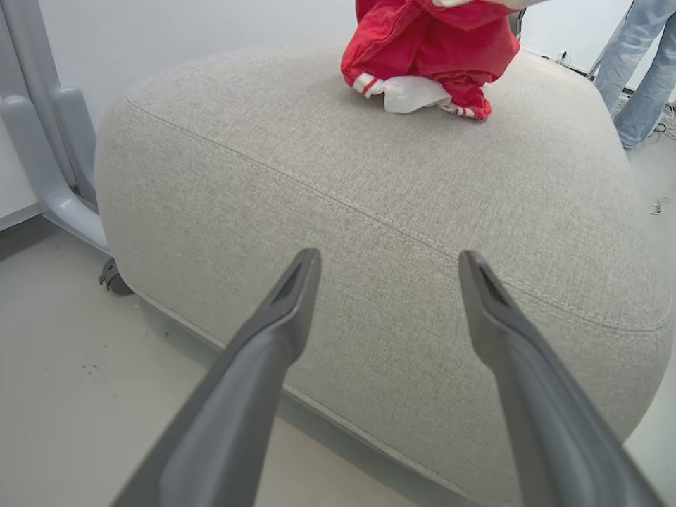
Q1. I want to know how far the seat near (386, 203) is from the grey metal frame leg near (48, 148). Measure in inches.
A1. 21.3 inches

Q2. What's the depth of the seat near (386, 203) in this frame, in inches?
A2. 9.6 inches

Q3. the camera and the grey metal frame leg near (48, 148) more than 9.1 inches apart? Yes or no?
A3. yes

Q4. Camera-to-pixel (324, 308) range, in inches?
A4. 10.4 inches

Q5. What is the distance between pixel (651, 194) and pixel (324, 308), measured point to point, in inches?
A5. 61.1 inches

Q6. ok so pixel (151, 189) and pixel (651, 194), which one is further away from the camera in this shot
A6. pixel (651, 194)

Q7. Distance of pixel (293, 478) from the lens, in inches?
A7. 16.0 inches

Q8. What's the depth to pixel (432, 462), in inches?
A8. 11.8 inches

